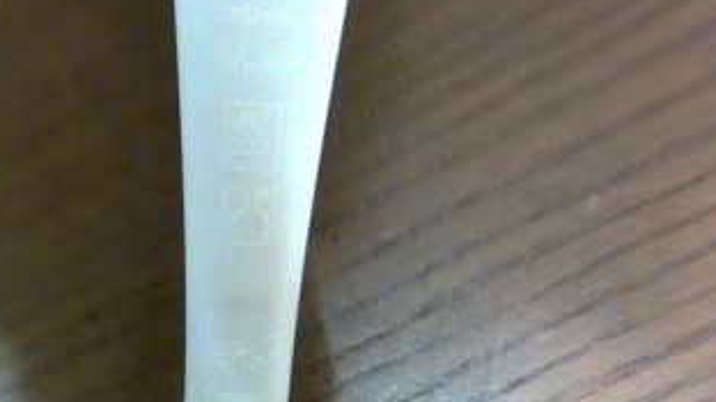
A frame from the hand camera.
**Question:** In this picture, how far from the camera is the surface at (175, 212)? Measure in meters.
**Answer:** 0.090

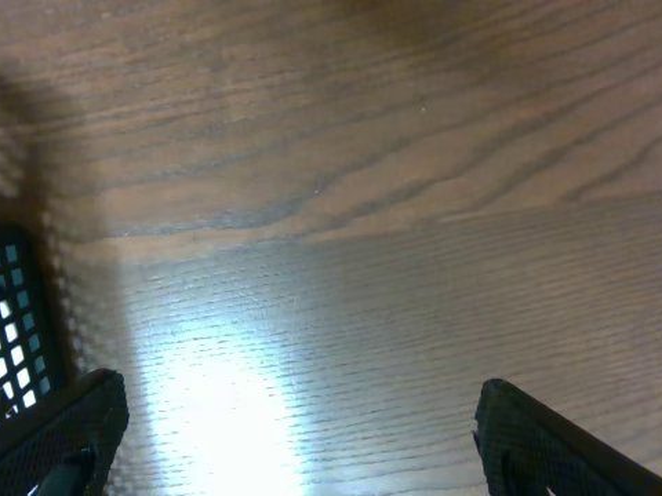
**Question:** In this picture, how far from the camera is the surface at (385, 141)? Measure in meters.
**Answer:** 0.240

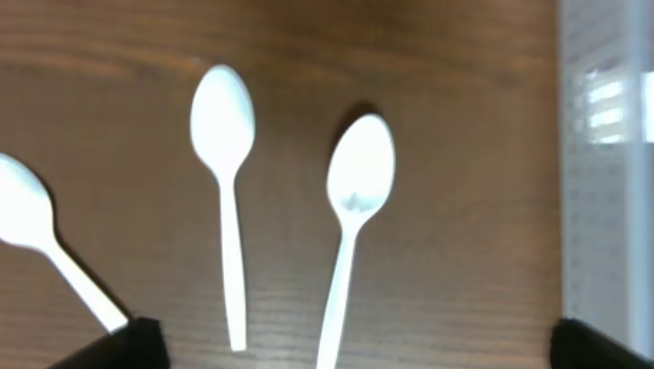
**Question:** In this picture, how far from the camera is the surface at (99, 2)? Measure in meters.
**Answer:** 0.286

